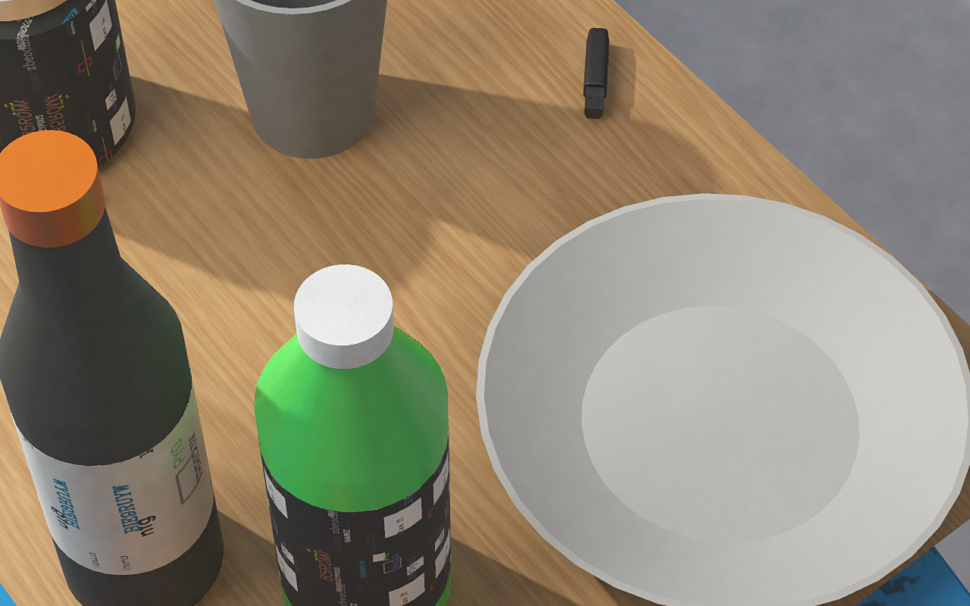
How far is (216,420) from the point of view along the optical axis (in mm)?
855

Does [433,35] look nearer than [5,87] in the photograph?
No

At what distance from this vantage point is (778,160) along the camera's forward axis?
0.93 metres

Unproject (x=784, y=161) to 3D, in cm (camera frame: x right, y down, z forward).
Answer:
(12.7, -6.0, 93.0)

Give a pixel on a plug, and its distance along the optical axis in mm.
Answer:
[596,72], 943 mm

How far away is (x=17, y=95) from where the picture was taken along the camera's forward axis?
0.87 meters

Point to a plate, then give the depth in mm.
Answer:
(725,403), 856 mm

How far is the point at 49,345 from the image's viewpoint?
674 mm

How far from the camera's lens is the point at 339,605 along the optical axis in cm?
76.6

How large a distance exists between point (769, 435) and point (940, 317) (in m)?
0.08

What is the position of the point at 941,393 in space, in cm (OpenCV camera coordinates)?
(17.5, 3.5, 84.1)

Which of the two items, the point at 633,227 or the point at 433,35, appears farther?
the point at 433,35

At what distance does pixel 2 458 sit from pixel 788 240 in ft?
1.05

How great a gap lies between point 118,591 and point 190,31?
11.45 inches

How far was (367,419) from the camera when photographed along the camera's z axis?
0.69m

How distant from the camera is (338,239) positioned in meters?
0.91

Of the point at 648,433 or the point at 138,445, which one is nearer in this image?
the point at 138,445

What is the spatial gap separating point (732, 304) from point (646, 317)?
1.38 inches

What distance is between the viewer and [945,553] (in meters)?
1.82
